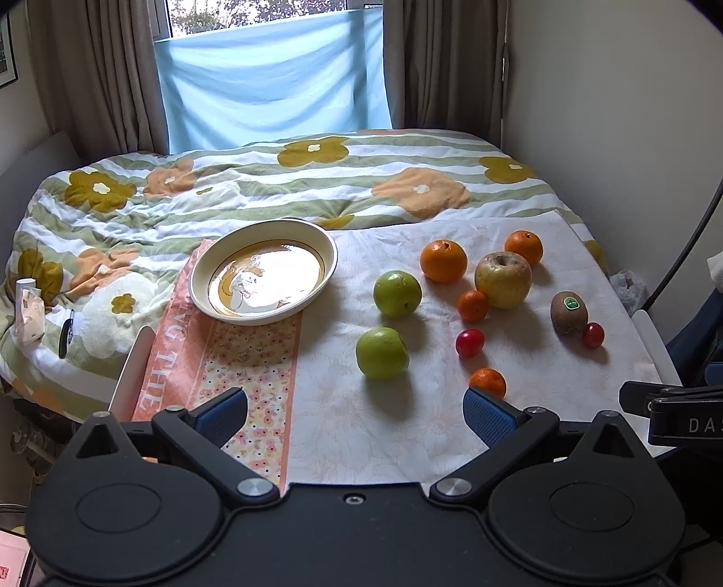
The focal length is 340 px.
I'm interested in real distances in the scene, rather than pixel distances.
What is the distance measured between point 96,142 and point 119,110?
206 mm

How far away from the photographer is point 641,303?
0.695 metres

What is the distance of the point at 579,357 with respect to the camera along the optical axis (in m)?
0.333

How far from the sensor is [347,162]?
1064 mm

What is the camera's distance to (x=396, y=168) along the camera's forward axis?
3.375ft

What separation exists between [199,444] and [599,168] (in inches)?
48.17

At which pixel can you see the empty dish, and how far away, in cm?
[265, 271], 44.5 cm

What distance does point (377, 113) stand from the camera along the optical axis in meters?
1.490

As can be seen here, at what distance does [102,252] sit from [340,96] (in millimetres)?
1263

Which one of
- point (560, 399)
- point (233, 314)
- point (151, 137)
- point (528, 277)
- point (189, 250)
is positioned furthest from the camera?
point (151, 137)

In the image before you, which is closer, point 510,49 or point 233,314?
point 233,314

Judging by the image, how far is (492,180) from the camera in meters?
0.977

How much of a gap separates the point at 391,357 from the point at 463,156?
107.7cm

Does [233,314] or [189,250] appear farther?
[189,250]

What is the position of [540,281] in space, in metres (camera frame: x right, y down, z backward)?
(0.260, -0.046, -0.419)

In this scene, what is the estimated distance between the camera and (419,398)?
318 millimetres

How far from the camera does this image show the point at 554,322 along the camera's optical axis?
358 millimetres

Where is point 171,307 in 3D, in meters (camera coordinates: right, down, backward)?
(-0.243, -0.008, -0.401)
